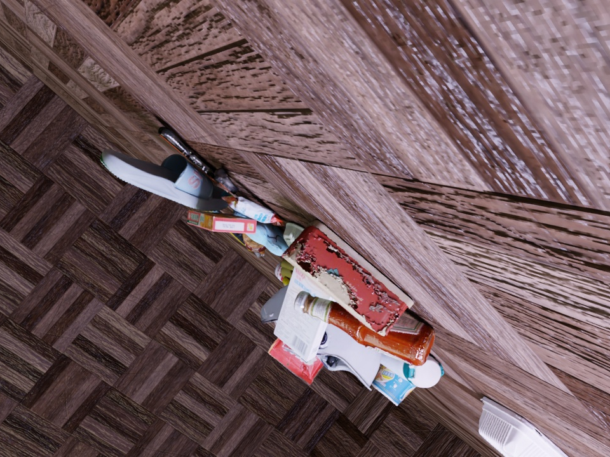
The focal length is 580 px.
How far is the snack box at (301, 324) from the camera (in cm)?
98.5
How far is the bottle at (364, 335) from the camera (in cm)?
85.0
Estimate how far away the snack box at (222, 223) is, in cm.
102.2
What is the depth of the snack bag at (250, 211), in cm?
94.6
